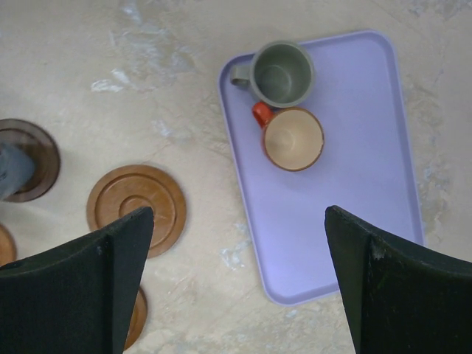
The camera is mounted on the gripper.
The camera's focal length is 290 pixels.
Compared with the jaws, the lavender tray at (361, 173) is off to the right.
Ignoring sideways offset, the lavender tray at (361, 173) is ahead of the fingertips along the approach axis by 0.155 m.
